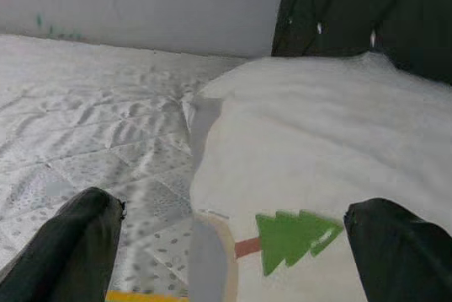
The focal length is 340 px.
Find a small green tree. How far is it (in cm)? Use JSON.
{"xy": [296, 238], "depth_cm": 18.2}
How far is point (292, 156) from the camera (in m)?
0.229
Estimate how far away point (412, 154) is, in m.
0.198
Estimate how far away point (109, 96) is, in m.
0.751
